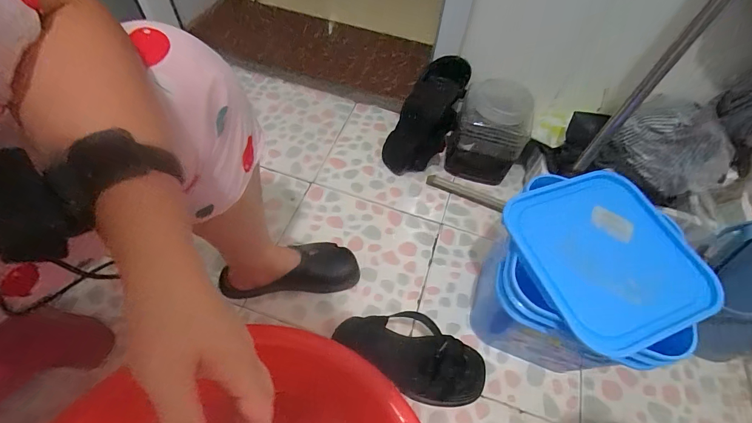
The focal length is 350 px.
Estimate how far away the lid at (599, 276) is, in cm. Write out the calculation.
Edges: (538, 176), (670, 335)
Actual size ≈ 28.3 cm
Size in the image = √((670 - 538)² + (335 - 176)²) = 207 px
Distance = focal length × actual size / size in the image = 350 × 28.3 / 207 = 47.9 cm
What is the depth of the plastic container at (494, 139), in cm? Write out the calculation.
Edges: (510, 80), (472, 181)
Actual size ≈ 25.1 cm
Size in the image = √((510 - 472)² + (181 - 80)²) = 108 px
Distance = focal length × actual size / size in the image = 350 × 25.1 / 108 = 81.3 cm
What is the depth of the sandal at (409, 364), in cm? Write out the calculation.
Edges: (351, 316), (474, 402)
Actual size ≈ 23.8 cm
Size in the image = √((474 - 351)² + (402 - 316)²) = 150 px
Distance = focal length × actual size / size in the image = 350 × 23.8 / 150 = 55.5 cm
